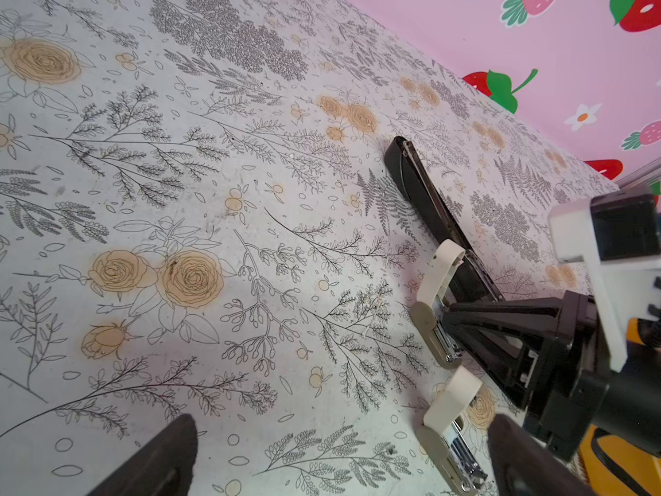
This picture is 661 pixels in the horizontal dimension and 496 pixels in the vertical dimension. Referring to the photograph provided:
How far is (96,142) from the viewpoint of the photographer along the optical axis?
0.220 metres

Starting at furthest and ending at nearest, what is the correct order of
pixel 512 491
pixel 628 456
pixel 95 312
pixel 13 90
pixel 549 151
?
pixel 549 151
pixel 628 456
pixel 13 90
pixel 95 312
pixel 512 491

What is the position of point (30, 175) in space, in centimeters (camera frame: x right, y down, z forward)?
(-18.4, -4.2, 19.5)

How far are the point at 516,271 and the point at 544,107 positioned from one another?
1.457 ft

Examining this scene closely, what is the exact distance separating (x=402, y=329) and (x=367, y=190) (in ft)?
0.454

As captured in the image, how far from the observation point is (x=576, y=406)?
0.521 feet

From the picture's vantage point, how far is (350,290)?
25.5 cm

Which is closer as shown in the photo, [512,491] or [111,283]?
[512,491]

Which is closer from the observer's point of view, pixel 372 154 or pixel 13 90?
pixel 13 90

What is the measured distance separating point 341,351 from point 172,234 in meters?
0.146

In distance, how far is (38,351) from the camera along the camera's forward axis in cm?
16.0

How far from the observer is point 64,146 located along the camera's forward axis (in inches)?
8.28

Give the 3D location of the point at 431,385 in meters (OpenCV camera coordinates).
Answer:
(0.087, 0.111, 0.248)

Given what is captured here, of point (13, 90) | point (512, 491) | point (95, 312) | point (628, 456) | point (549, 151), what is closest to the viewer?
point (512, 491)

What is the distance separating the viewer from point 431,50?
0.547m

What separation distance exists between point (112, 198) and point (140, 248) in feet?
0.127

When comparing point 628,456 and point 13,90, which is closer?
point 13,90

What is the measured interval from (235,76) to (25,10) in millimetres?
149

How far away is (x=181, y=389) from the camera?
7.00 inches

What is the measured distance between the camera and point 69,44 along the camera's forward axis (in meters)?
0.244

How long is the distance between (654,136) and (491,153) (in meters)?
0.505

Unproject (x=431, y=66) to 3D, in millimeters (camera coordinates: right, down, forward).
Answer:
(177, -292, 518)

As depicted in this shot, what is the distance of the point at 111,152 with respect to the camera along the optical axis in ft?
0.727
